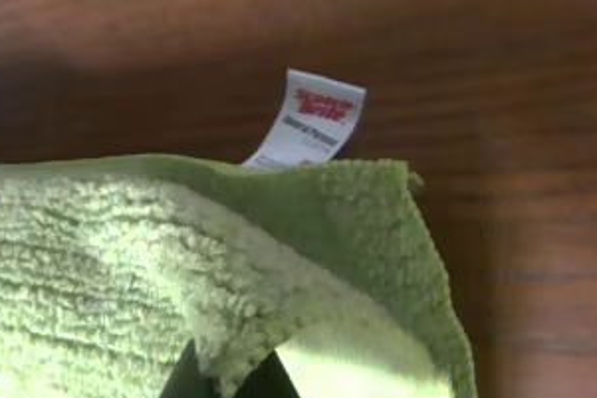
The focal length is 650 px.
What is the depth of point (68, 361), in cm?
16.2
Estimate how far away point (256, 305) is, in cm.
10.3
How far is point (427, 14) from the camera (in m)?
0.16
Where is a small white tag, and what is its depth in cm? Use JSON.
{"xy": [320, 109], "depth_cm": 17.5}
